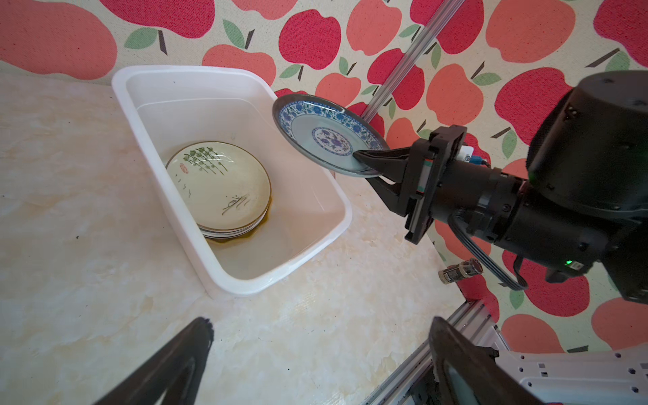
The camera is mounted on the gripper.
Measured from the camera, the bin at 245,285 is 24.0 cm away.
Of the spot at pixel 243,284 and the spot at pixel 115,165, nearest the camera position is the spot at pixel 243,284.
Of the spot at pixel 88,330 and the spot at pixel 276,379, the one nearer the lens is the spot at pixel 88,330.
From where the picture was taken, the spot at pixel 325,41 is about 62.4 cm away.
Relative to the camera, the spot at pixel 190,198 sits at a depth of 39.3 cm.
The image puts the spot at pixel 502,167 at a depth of 62.0 cm.
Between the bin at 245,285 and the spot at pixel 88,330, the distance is 23.7 cm.
